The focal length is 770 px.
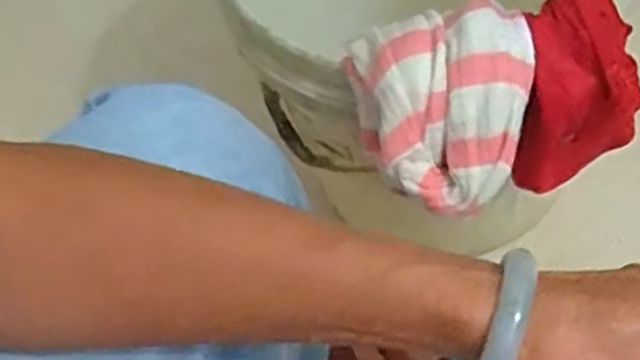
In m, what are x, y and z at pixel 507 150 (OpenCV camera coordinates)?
(0.116, -0.018, 0.471)

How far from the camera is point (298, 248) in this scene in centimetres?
27.5

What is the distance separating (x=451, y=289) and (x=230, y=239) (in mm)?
81

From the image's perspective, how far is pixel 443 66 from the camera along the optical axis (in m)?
0.47

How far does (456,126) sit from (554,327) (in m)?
0.22

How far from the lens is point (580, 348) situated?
257 millimetres

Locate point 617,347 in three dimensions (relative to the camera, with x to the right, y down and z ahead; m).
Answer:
(0.103, 0.058, 0.256)

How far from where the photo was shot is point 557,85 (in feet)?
1.63

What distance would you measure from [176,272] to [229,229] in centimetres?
2.6

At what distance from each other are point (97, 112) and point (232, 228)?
11.9 cm

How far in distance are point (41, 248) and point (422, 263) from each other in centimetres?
13.6

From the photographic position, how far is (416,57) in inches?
18.54

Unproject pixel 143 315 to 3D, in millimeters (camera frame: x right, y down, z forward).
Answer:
(-66, 52, 297)

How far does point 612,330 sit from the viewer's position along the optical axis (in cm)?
25.7

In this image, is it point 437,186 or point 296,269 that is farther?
point 437,186

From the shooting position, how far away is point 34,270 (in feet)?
0.94

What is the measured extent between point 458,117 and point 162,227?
233mm

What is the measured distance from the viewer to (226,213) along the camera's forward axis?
0.921ft

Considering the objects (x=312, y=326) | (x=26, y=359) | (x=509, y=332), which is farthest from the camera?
(x=26, y=359)

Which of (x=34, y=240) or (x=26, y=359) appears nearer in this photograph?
(x=34, y=240)

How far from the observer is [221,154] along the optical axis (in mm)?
356

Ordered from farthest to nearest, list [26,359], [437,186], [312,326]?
[437,186] > [26,359] > [312,326]
